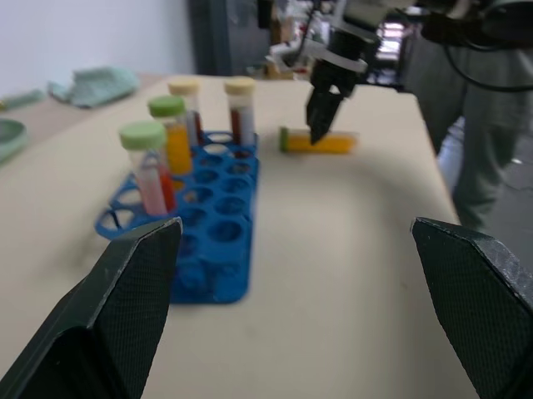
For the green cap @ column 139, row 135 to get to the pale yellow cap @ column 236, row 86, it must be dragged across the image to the right.
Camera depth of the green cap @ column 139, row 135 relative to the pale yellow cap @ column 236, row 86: closer.
